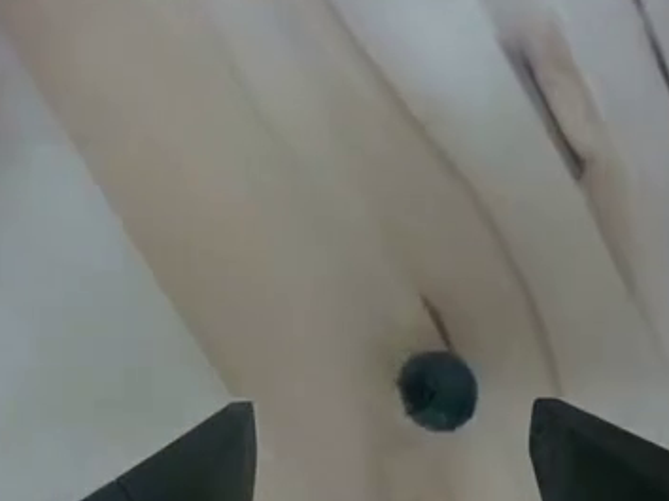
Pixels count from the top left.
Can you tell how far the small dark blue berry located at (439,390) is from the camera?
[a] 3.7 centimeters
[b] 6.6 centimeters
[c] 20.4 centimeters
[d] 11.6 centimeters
d
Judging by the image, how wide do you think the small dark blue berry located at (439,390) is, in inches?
0.6 inches
